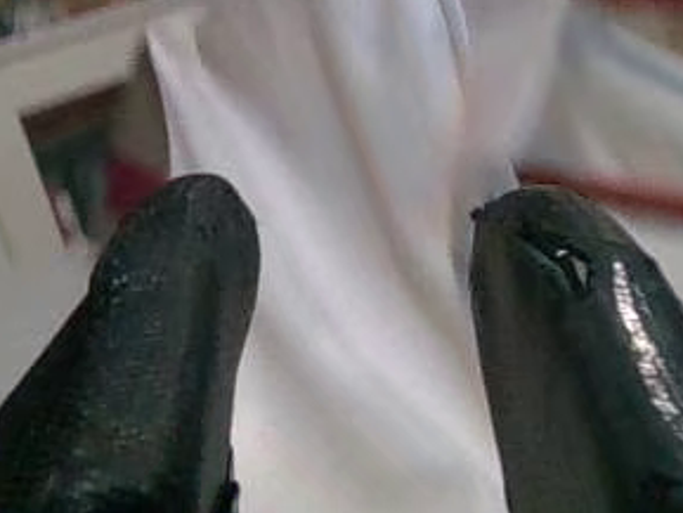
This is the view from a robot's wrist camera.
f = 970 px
The camera sees the spot at pixel (93, 405) at a depth of 6 centimetres.
The z-distance from the camera to the spot at pixel (469, 79) is 25 centimetres.
The camera is separated from the spot at pixel (644, 291) by 7 centimetres.
The distance of the spot at pixel (350, 15) from the spot at pixel (608, 187) is about 8 centimetres.
